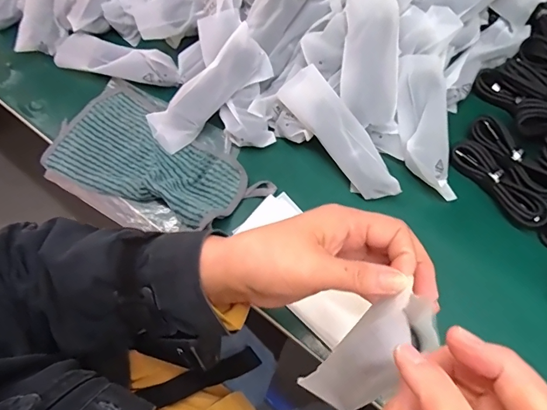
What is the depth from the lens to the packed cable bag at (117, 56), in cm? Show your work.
Edge pixels: (56, 48), (177, 71)
Real size across the line of sight ≈ 14.7 cm
Size in pixels = √((177 - 56)² + (71 - 48)²) = 123 px
Focal length ≈ 410 px
Distance = focal length × real size / size in pixels = 410 × 14.7 / 123 = 49.0 cm
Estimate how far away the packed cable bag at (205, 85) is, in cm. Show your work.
Edge pixels: (160, 145), (260, 47)
Real size across the line of sight ≈ 15.4 cm
Size in pixels = √((260 - 160)² + (145 - 47)²) = 140 px
Distance = focal length × real size / size in pixels = 410 × 15.4 / 140 = 45.1 cm
